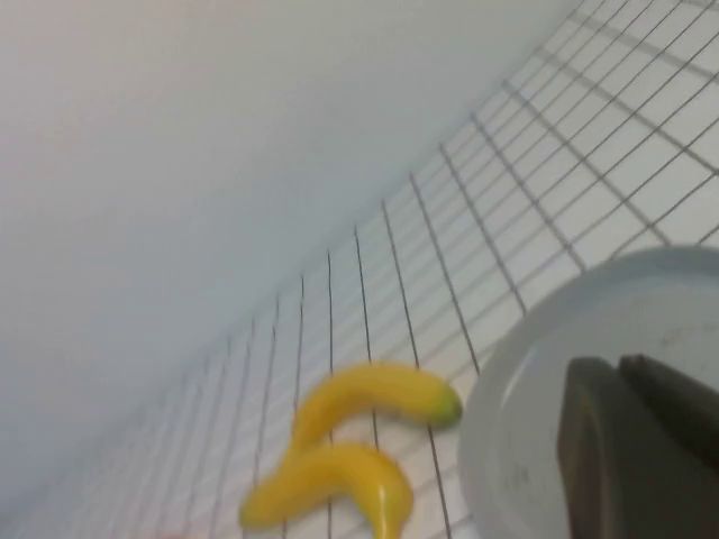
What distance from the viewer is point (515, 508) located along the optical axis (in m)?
0.367

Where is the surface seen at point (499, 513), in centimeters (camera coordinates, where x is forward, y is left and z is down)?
(36.9, -7.6, 12.4)

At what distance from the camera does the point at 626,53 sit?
1.918 feet

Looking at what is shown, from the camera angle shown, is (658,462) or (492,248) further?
(492,248)

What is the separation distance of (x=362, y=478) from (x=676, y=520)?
39.5 centimetres

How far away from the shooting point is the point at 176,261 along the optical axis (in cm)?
84.0

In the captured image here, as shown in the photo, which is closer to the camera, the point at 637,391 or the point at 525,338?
the point at 637,391

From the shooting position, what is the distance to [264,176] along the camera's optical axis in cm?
78.3

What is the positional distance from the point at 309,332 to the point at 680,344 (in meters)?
0.449

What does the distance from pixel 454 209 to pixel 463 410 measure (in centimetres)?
26.0

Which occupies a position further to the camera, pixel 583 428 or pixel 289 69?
pixel 289 69

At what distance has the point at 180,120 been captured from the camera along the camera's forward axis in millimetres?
740

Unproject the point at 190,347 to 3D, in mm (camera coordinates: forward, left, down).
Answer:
(924, 226, 86)

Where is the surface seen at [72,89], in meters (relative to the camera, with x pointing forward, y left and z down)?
(0.714, 0.296, -0.203)

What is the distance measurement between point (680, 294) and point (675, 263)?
0.059 feet

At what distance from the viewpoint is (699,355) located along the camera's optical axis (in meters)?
0.341

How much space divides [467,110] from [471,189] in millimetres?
144

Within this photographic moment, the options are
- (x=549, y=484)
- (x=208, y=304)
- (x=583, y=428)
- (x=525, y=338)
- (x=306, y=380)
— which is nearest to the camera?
(x=583, y=428)

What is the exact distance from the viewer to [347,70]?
722mm

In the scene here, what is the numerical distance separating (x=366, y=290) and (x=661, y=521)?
63.5 centimetres

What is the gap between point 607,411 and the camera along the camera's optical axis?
0.310ft

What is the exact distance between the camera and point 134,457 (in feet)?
3.064

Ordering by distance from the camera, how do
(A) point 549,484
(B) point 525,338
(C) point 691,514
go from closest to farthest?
(C) point 691,514
(A) point 549,484
(B) point 525,338
